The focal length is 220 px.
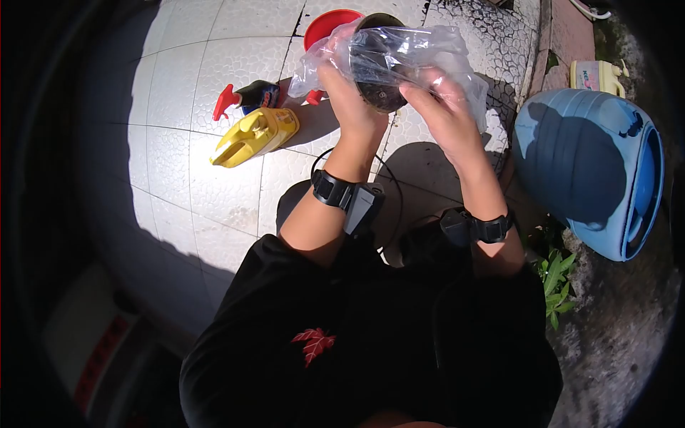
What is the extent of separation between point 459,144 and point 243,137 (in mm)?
452

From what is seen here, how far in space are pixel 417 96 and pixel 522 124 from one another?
49.7cm

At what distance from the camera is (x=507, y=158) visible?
610 millimetres

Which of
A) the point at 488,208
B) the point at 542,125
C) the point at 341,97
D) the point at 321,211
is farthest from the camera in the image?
the point at 542,125

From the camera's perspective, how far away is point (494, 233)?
245mm

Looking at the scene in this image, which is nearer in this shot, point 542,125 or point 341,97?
point 341,97

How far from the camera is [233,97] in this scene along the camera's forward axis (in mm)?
411

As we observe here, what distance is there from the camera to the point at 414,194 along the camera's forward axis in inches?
28.61

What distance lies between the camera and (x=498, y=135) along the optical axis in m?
0.59

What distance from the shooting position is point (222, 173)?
0.77 meters

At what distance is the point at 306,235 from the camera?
301 millimetres

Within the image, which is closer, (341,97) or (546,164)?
(341,97)

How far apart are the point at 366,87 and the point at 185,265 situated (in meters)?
1.37

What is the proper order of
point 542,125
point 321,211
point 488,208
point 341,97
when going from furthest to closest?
point 542,125 → point 321,211 → point 488,208 → point 341,97

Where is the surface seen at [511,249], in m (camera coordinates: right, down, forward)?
(0.225, 0.043, 0.250)

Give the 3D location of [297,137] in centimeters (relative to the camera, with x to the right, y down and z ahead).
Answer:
(-18.0, -26.1, 65.4)

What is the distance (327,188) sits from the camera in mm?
266

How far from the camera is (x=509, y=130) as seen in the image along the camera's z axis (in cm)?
57.6

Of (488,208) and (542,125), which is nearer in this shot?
(488,208)

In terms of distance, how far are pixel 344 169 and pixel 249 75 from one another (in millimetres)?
641

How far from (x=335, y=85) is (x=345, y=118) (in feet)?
0.13

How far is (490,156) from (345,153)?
629 mm

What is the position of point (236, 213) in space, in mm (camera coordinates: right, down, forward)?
(-489, -21, 831)
